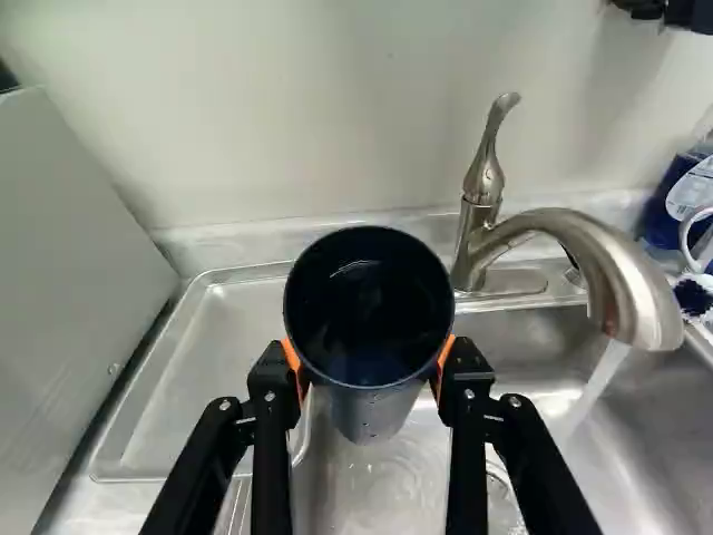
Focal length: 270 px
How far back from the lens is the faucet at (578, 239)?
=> Roughly 19.6 cm.
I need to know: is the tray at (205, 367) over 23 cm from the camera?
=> Yep.
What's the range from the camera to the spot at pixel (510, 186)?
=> Roughly 43.5 cm.
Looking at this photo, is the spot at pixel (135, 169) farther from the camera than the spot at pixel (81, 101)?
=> Yep.
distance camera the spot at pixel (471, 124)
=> Roughly 37.1 cm.
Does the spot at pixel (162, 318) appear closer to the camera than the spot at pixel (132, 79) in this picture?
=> Nope.
